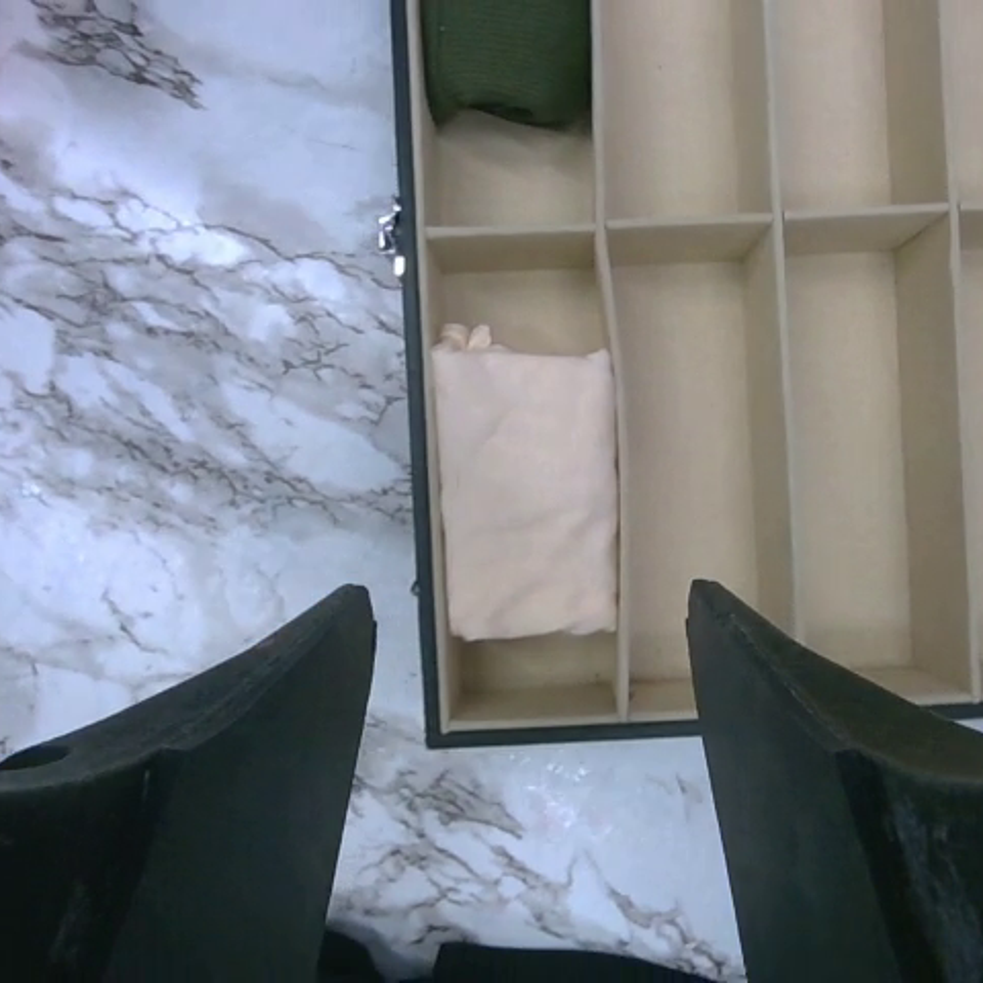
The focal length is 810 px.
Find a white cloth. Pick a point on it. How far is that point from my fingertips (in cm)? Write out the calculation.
Where the fingertips would meet: at (527, 602), depth ≈ 14.9 cm
White cloth: at (525, 420), depth ≈ 25.9 cm
Forward = object depth - fingertip depth = 25.9 - 14.9 = 11.0 cm
Right of the fingertips ≈ -0.5 cm
Down from the fingertips ≈ -4.4 cm
Straight-line distance = √(forward² + right² + down²) = √(11.0² + (-0.5)² + (-4.4)²) = 11.9 cm
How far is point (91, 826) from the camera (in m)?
0.060
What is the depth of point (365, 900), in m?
0.310
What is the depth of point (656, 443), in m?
0.304
